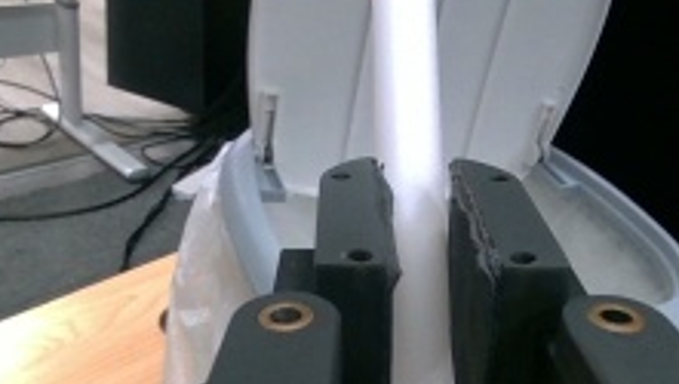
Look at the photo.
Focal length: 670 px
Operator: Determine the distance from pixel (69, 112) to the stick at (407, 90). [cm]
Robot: around 213.0 cm
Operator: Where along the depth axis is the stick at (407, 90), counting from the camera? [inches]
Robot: around 4.2 in
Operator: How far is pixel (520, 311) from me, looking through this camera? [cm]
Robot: around 7.8 cm
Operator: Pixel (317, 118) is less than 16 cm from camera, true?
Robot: no
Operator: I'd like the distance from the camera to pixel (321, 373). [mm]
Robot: around 63 mm
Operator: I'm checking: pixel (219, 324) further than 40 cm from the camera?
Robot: no
